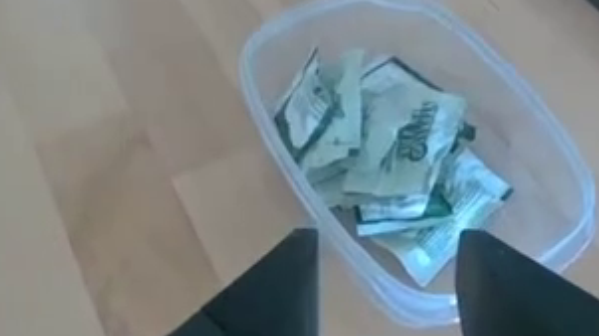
Input: Give the depth of the point at (381, 277) relative to the camera.
A. 150 mm
B. 103 mm
C. 218 mm
D. 316 mm
Output: C
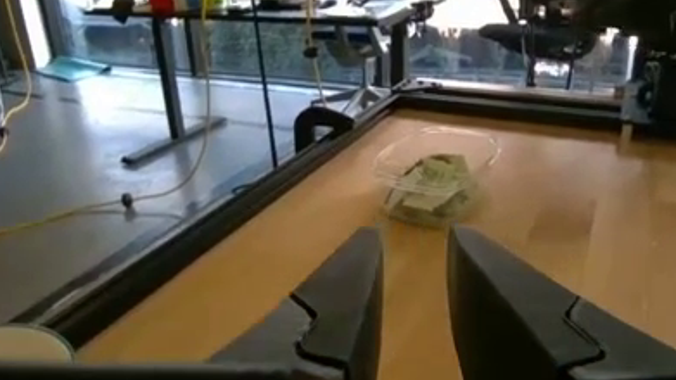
Input: Give the depth of the point at (139, 28) relative to the camera.
A. 3887 mm
B. 6143 mm
Output: A
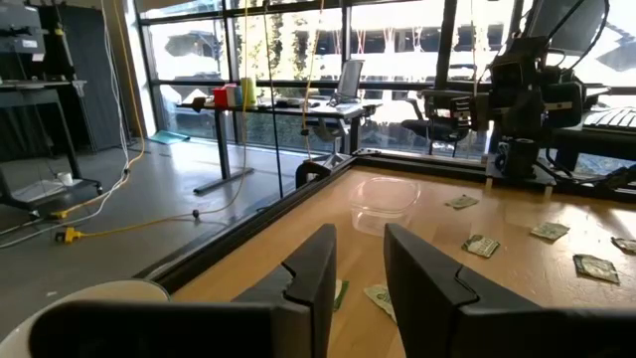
Input: Give the depth of the point at (273, 114) relative to the camera.
A. 558 mm
B. 2084 mm
C. 289 mm
D. 1078 mm
Output: B
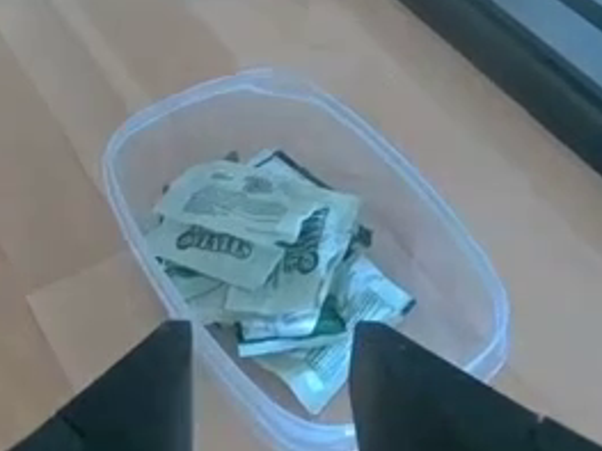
Input: Give the depth of the point at (227, 44) relative to the camera.
A. 753 mm
B. 364 mm
C. 1560 mm
Output: B
